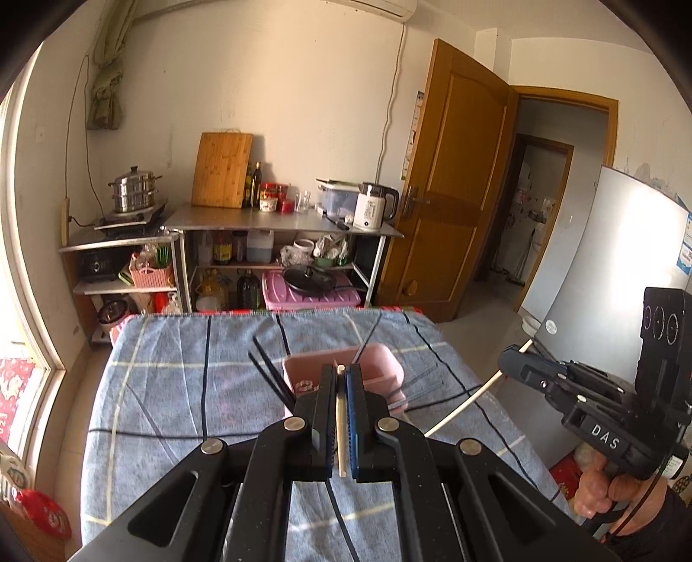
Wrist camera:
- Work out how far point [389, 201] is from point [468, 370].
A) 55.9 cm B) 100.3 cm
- B
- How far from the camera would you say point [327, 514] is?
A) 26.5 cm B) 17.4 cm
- A
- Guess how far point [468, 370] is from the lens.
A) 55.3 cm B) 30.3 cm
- A
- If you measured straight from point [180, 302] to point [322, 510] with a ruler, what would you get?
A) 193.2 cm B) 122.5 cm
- B
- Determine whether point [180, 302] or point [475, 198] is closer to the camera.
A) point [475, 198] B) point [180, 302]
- B
